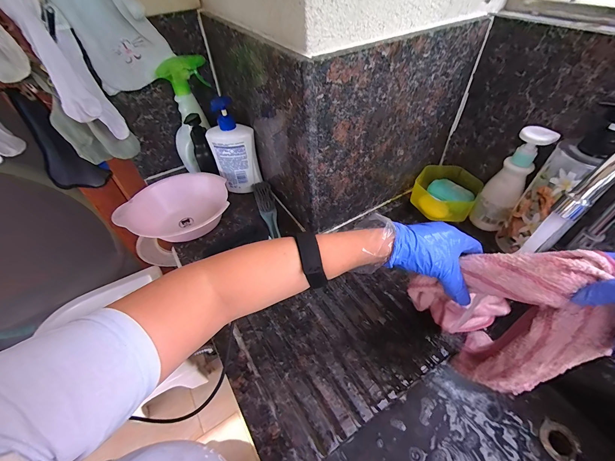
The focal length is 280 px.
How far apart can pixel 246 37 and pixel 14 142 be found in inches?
28.80

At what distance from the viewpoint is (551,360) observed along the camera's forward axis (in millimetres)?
288

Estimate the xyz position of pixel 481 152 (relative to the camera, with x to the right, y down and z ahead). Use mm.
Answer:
(322, -144, 525)

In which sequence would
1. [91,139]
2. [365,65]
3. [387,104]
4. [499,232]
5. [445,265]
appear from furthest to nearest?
[91,139] > [499,232] > [387,104] > [365,65] > [445,265]

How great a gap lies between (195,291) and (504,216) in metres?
0.502

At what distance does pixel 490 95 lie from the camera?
1.556ft

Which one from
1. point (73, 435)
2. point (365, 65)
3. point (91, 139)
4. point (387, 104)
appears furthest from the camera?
point (91, 139)

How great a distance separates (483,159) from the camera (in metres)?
0.526

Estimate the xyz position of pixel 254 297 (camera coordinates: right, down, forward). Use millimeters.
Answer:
(-56, 71, 300)

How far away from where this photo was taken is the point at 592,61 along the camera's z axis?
35.9 centimetres

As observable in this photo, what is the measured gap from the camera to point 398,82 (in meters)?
0.405

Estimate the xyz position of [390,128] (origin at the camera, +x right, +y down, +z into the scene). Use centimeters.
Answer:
(13.3, -16.5, 45.6)

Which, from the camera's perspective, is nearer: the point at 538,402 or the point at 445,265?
the point at 445,265

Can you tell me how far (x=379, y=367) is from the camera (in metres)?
0.397

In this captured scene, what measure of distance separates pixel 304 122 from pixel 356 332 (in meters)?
0.313

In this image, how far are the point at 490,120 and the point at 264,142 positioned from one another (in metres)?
0.409

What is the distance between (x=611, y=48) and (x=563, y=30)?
2.39 inches

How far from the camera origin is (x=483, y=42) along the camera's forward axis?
446 mm

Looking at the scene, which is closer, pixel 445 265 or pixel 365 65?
pixel 445 265

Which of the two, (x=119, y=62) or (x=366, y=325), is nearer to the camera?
(x=366, y=325)

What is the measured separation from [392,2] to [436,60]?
0.383ft

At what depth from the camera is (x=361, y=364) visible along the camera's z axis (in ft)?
1.303

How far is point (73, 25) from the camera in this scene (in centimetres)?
42.0
